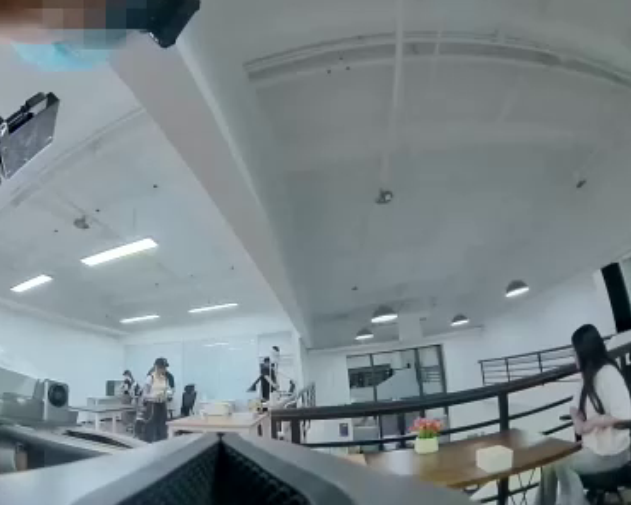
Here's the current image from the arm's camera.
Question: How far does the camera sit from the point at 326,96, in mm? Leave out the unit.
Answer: 2584

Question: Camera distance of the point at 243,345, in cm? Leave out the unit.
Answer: 589.1

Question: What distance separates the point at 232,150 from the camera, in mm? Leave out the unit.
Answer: 1133

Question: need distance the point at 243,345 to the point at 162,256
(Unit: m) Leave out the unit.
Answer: 2.966

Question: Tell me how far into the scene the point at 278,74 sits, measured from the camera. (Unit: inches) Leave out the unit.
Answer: 82.1

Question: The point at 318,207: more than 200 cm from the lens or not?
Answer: yes

